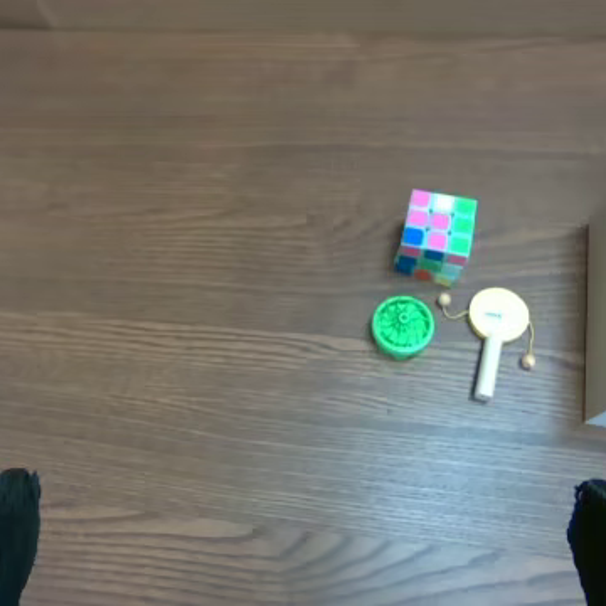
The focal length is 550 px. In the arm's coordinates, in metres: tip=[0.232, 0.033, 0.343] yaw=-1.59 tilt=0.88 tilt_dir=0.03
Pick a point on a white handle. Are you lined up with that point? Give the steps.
White handle: pixel (492, 347)
Going straight down, the gripper lands at: (333, 540)
Error right in the image ≈ 0.135 m
Error up in the image ≈ 0.150 m
Image right, in the arm's axes = (cos(yaw), sin(yaw)) = (cos(-1.59), sin(-1.59)) = (-0.019, -1.000)
Image up, in the arm's axes = (-sin(yaw), cos(yaw)) = (1.000, -0.019)
Move = error right * image right + error up * image up = 0.135 * (-0.019, -1.000) + 0.150 * (1.000, -0.019) = (0.147, -0.138) m
New position = tip + move = (0.232, 0.033) + (0.147, -0.138) = (0.379, -0.105) m
Distance to move = sqrt(0.147^2 + (-0.138)^2) = 0.202 m
Lined up (within 0.02 m)? 0.202 >= 0.02, so no
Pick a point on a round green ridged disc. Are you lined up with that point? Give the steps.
Round green ridged disc: pixel (401, 327)
Going straight down, the gripper lands at: (333, 540)
Error right in the image ≈ 0.059 m
Error up in the image ≈ 0.164 m
Image right, in the arm's axes = (cos(yaw), sin(yaw)) = (cos(-1.59), sin(-1.59)) = (-0.019, -1.000)
Image up, in the arm's axes = (-sin(yaw), cos(yaw)) = (1.000, -0.019)
Move = error right * image right + error up * image up = 0.059 * (-0.019, -1.000) + 0.164 * (1.000, -0.019) = (0.163, -0.062) m
New position = tip + move = (0.232, 0.033) + (0.163, -0.062) = (0.395, -0.029) m
Distance to move = sqrt(0.163^2 + (-0.062)^2) = 0.174 m
Lined up (within 0.02 m)? 0.174 >= 0.02, so no
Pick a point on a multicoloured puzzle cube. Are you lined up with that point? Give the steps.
Multicoloured puzzle cube: pixel (438, 226)
Going straight down, the gripper lands at: (333, 540)
Error right in the image ≈ 0.090 m
Error up in the image ≈ 0.241 m
Image right, in the arm's axes = (cos(yaw), sin(yaw)) = (cos(-1.59), sin(-1.59)) = (-0.019, -1.000)
Image up, in the arm's axes = (-sin(yaw), cos(yaw)) = (1.000, -0.019)
Move = error right * image right + error up * image up = 0.090 * (-0.019, -1.000) + 0.241 * (1.000, -0.019) = (0.239, -0.095) m
New position = tip + move = (0.232, 0.033) + (0.239, -0.095) = (0.471, -0.062) m
Distance to move = sqrt(0.239^2 + (-0.095)^2) = 0.257 m
Lined up (within 0.02 m)? 0.257 >= 0.02, so no
